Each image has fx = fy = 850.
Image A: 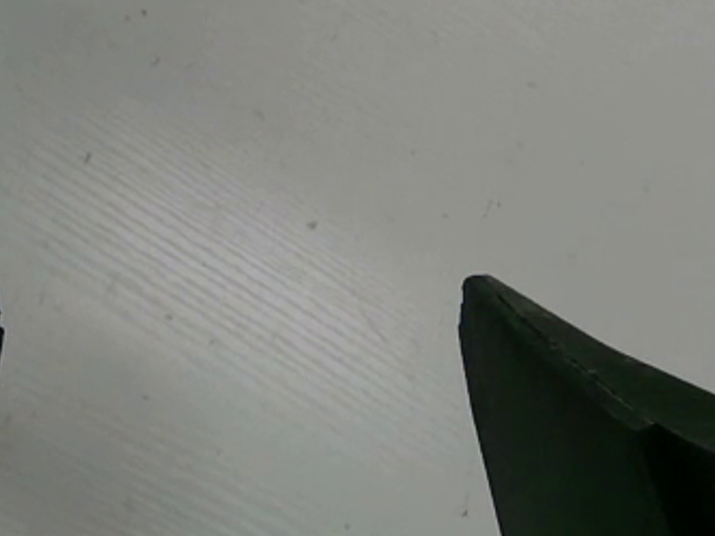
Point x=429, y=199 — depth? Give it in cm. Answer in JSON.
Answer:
{"answer_cm": 34.3}
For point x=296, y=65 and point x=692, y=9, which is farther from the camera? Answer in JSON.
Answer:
{"answer": "point x=692, y=9"}
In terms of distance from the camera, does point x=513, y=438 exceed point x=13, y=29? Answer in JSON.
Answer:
{"answer": false}
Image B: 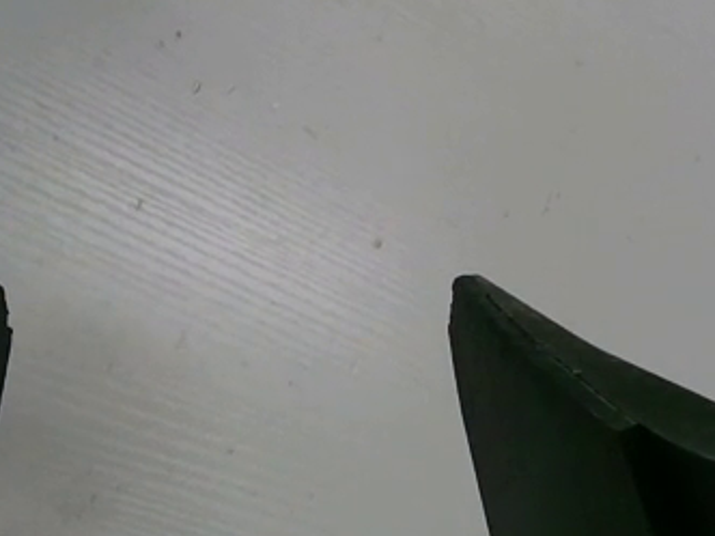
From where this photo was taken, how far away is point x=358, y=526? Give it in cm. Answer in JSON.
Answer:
{"answer_cm": 30.3}
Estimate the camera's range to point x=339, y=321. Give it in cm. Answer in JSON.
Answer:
{"answer_cm": 30.1}
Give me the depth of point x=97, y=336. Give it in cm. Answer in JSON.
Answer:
{"answer_cm": 26.5}
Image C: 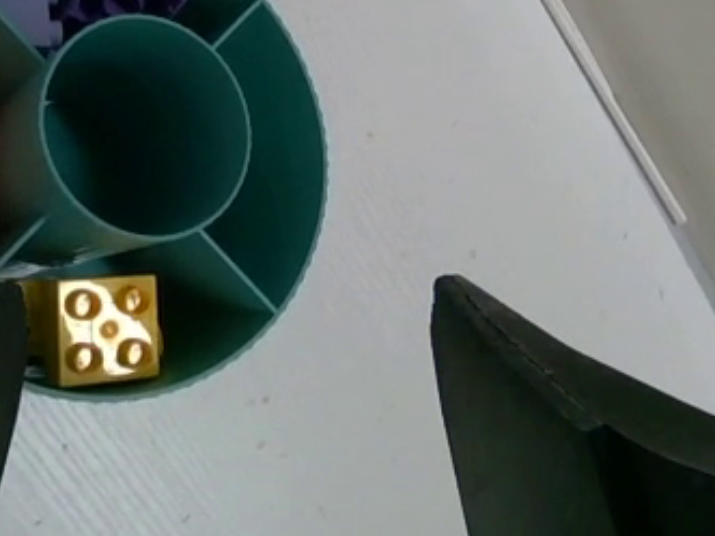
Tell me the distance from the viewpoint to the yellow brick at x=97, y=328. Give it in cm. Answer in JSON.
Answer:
{"answer_cm": 25.1}
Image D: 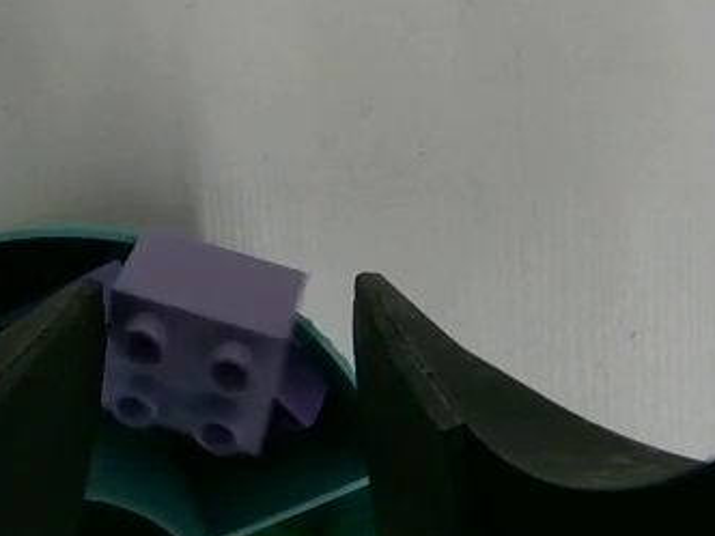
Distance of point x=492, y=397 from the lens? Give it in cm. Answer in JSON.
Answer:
{"answer_cm": 9.4}
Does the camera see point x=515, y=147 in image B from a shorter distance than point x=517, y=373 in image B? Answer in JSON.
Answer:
{"answer": false}
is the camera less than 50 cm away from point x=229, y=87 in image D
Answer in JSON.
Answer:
{"answer": true}
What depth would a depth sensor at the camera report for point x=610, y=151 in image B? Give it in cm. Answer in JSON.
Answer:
{"answer_cm": 35.3}
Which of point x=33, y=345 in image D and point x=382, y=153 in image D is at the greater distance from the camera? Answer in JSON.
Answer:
{"answer": "point x=382, y=153 in image D"}
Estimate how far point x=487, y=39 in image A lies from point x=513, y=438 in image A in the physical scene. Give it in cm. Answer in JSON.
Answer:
{"answer_cm": 26.6}
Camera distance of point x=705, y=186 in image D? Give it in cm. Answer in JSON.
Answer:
{"answer_cm": 31.8}
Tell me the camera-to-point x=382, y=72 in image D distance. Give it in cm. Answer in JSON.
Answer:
{"answer_cm": 27.7}
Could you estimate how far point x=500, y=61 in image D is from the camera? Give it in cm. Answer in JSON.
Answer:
{"answer_cm": 29.0}
